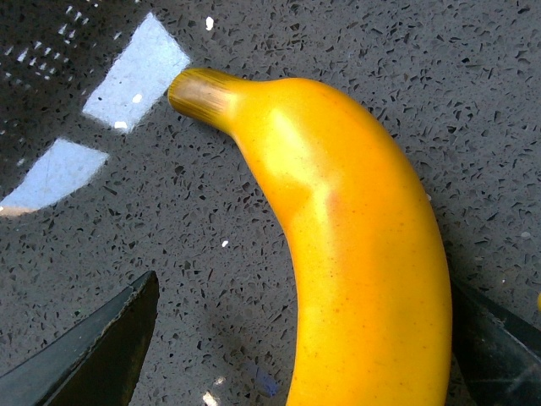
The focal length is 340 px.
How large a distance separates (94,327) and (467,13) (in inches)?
5.46

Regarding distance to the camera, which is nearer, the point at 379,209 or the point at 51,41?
the point at 379,209

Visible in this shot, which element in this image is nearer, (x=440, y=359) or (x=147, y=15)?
(x=440, y=359)

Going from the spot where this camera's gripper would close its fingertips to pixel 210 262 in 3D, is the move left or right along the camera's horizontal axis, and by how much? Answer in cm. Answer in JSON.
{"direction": "left", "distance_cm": 2.8}

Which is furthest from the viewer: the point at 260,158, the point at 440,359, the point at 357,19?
the point at 357,19

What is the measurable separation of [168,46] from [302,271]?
97mm

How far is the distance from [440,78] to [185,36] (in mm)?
90

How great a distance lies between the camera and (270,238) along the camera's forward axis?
0.11 metres

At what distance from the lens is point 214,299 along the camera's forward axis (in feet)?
0.37

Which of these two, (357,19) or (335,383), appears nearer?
(335,383)

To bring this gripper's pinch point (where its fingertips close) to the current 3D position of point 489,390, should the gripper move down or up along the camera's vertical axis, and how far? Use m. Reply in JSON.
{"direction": "down", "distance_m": 0.021}

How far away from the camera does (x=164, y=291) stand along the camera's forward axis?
11.7cm

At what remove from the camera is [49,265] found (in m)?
0.12

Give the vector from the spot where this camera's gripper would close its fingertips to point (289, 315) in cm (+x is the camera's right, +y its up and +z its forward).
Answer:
(-0.2, -1.3, 1.0)

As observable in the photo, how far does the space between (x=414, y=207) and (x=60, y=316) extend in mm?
125

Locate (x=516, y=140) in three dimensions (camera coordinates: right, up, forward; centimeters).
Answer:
(7.5, 2.0, 10.2)

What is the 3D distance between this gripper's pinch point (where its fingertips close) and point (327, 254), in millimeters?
28

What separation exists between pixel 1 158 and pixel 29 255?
0.133 ft

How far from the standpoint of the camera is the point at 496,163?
10.2 centimetres

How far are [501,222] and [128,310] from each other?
108mm

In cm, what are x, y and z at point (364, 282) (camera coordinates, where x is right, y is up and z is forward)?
(2.0, -1.6, 7.1)

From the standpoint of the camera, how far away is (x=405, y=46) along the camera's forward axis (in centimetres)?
11.0

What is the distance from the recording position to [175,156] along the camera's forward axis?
119 mm

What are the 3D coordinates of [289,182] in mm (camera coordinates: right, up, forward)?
(5, 6, 83)

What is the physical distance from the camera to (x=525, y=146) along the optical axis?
3.99 inches

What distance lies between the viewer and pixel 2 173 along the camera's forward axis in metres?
0.13

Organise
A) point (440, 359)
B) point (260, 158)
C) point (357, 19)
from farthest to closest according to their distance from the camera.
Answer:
1. point (357, 19)
2. point (260, 158)
3. point (440, 359)
